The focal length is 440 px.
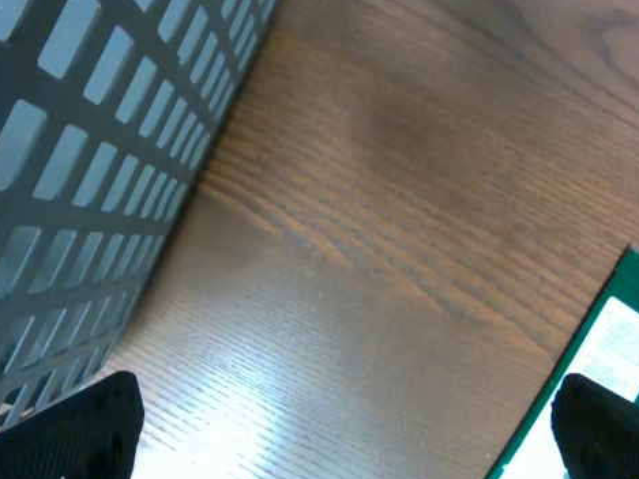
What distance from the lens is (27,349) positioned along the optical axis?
0.19 metres

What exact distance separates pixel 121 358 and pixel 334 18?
0.31 meters

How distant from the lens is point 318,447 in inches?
12.90

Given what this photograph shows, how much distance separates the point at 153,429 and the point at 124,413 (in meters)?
0.28

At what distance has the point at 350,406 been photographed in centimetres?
32.8

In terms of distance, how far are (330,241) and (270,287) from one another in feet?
0.19

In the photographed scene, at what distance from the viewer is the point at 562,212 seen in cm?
32.9

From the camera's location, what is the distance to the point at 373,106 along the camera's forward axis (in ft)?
1.12

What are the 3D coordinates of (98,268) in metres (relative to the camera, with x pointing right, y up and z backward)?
(-0.106, -0.014, -0.219)

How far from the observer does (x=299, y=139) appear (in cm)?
34.3

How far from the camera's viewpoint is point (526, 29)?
33.9 cm

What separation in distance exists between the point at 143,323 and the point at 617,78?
41.3cm

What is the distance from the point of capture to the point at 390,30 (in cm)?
34.4

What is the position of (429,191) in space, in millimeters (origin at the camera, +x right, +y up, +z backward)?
(85, 37, -335)

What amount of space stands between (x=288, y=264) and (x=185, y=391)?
122mm

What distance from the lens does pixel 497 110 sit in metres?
0.34

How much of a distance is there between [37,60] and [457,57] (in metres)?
0.30

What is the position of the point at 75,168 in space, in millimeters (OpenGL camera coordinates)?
(-86, 25, -161)
